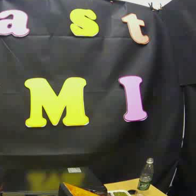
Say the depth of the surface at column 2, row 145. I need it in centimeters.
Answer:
About 71.5 cm.
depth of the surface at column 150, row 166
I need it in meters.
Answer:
It's 0.629 m away.
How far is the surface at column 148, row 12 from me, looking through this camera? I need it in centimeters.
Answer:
That's 118.0 cm.
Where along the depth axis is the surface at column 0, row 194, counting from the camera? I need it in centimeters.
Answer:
Estimated at 32.6 cm.
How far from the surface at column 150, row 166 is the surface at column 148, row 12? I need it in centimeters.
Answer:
About 119.6 cm apart.
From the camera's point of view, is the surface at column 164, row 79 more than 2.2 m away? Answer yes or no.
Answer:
No
